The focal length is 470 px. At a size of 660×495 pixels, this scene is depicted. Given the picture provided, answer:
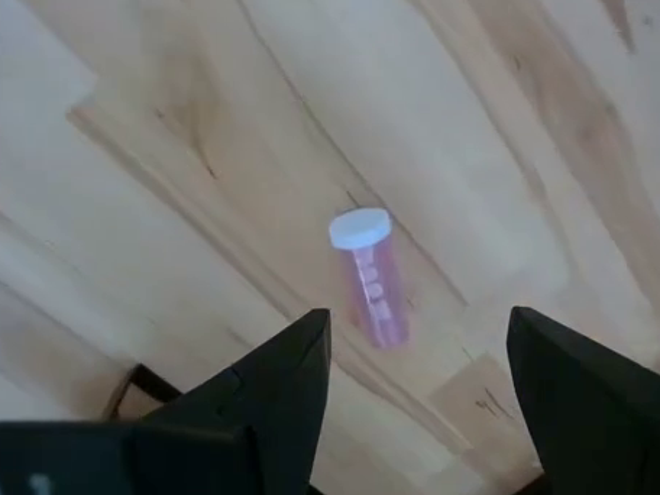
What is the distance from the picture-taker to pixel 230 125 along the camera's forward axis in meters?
0.195

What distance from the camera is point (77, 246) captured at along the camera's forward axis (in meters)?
0.211

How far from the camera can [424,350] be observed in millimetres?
243

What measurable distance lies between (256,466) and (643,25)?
0.738 ft

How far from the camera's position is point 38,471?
3.9 centimetres

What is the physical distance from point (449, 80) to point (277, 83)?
0.070m

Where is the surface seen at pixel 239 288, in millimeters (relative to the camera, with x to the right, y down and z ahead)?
(-41, 19, 223)

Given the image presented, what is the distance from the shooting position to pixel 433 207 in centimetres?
21.3

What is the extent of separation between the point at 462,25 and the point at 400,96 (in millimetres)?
37

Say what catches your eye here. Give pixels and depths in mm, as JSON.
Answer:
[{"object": "pink bottle", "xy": [371, 281], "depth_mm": 225}]

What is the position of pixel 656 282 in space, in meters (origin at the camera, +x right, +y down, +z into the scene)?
(0.176, 0.019, 0.236)

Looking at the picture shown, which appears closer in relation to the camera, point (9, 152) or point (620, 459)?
point (620, 459)

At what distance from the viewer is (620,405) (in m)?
0.061

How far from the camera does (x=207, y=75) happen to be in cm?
18.7

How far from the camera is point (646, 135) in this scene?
0.671ft

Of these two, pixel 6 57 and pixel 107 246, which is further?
pixel 107 246

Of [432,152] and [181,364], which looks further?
[181,364]

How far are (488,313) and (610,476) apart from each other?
0.177 meters
